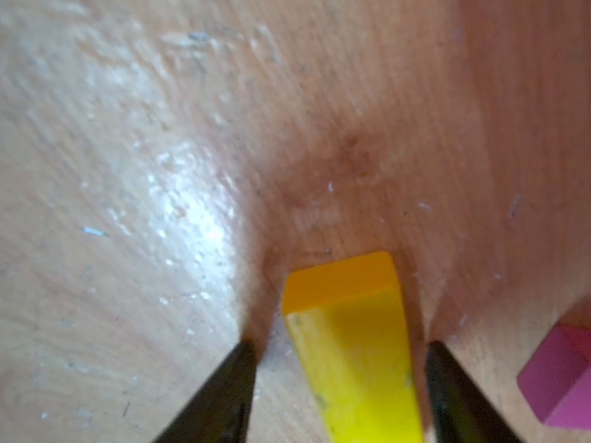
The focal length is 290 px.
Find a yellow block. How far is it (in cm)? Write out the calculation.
Position in the image: (343, 302)
Endpoints: (305, 372), (410, 354)
Span in pixels = √((410 - 305)² + (372 - 354)²) = 107 px
Physical span ≈ 2.9 cm
Depth = focal length · physical span / span in pixels = 290 · 2.9 / 107 = 7.9 cm
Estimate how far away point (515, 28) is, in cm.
6.3
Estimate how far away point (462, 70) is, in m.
0.07
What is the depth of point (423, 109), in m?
0.07
